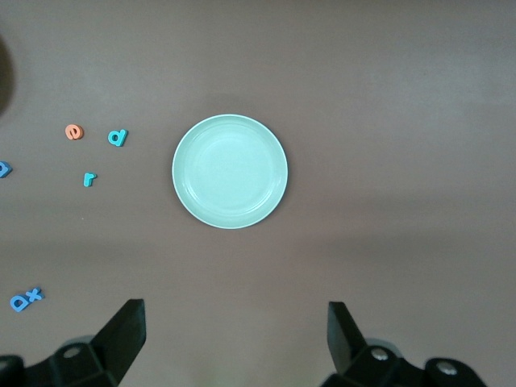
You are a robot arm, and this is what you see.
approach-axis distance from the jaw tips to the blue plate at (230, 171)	16 inches.
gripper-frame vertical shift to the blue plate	2 inches up.
